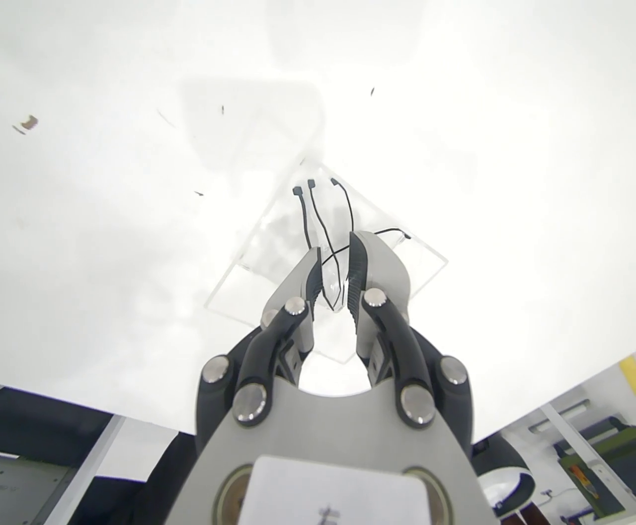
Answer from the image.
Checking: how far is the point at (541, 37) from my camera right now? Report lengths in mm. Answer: 112
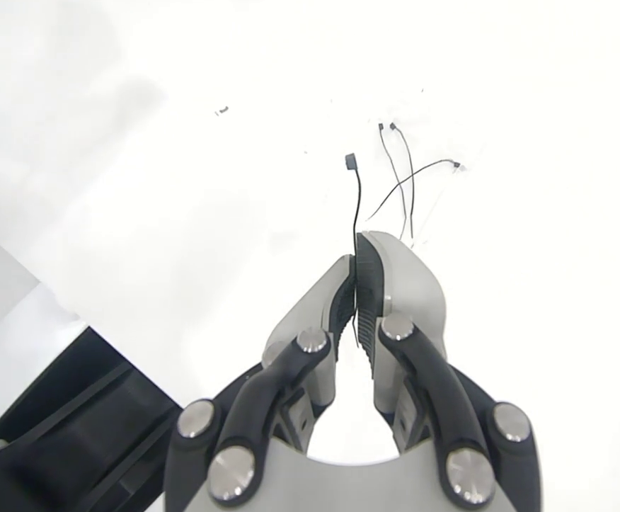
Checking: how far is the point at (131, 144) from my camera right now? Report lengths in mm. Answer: 292
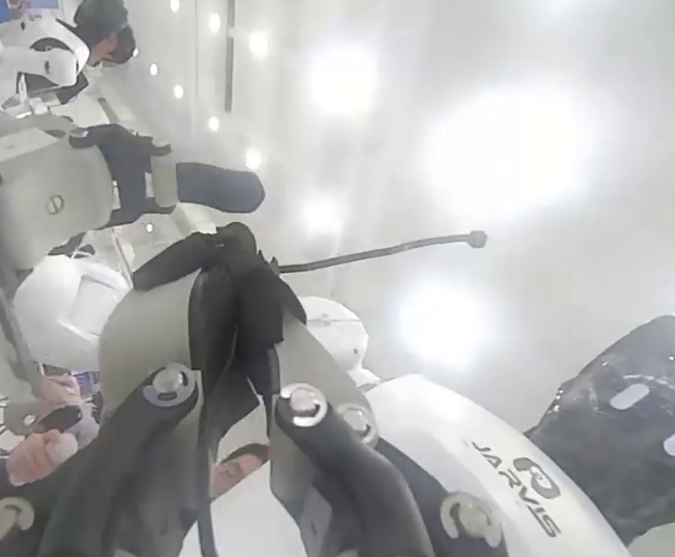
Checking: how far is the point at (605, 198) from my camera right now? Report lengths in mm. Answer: 3752
